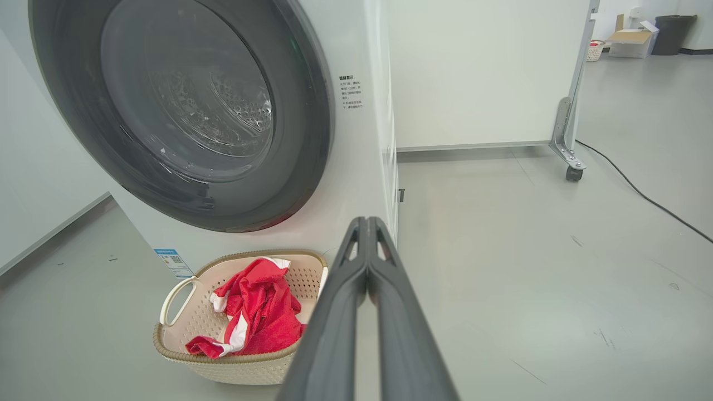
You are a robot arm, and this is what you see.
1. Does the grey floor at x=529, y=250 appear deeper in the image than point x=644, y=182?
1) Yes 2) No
2) No
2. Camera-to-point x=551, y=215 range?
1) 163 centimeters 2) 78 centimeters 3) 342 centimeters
2) 78 centimeters
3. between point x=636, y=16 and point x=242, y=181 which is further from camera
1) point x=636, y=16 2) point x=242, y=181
1) point x=636, y=16
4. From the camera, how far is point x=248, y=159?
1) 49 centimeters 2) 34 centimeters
1) 49 centimeters
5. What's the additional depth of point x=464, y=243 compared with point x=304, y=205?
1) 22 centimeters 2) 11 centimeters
1) 22 centimeters
